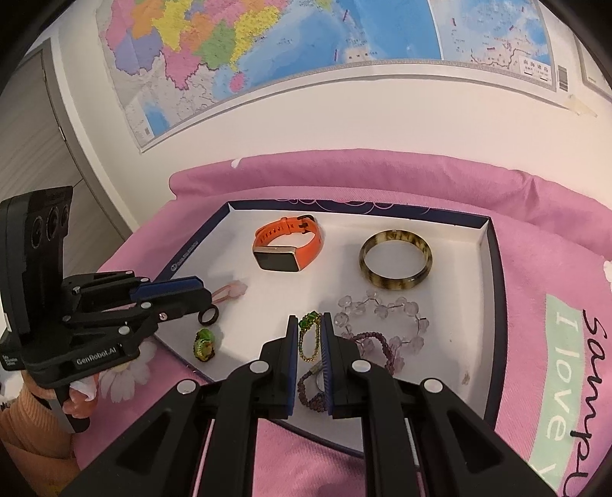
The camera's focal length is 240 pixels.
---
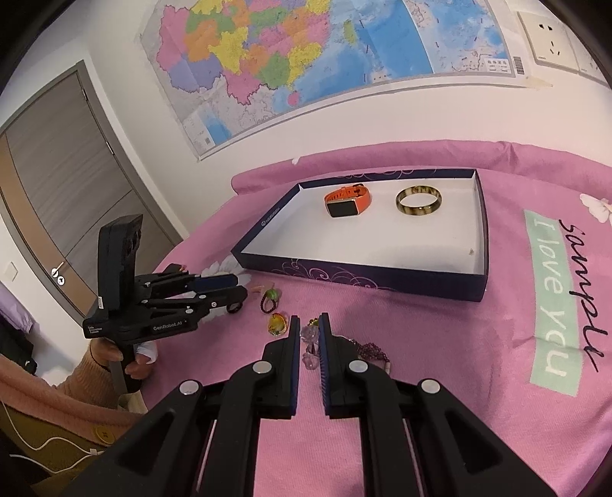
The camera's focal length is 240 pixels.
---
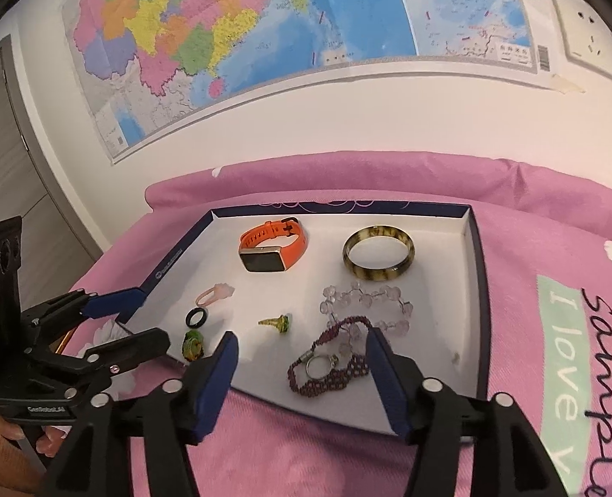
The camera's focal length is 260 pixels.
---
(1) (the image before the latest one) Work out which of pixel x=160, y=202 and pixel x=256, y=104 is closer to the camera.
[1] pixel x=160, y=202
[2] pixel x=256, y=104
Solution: 2
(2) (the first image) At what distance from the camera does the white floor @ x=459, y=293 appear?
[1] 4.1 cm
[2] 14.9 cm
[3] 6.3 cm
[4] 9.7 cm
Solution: 2
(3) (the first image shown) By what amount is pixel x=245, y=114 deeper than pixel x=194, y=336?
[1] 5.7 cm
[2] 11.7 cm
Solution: 2
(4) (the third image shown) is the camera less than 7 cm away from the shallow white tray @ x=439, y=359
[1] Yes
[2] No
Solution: 2
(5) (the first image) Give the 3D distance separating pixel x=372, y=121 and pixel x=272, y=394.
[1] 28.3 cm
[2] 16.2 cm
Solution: 1
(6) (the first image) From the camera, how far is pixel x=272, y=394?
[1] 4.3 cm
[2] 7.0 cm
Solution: 2
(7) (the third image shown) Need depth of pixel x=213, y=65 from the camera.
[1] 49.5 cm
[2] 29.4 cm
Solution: 2
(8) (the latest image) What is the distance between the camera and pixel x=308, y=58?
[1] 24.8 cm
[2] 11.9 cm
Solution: 1
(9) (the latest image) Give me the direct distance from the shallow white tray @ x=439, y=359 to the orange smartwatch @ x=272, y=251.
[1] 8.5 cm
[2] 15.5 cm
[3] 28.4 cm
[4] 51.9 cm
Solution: 2
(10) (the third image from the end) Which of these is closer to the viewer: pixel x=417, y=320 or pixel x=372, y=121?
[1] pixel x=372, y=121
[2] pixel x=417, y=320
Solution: 2
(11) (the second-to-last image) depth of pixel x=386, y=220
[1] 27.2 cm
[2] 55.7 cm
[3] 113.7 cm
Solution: 1
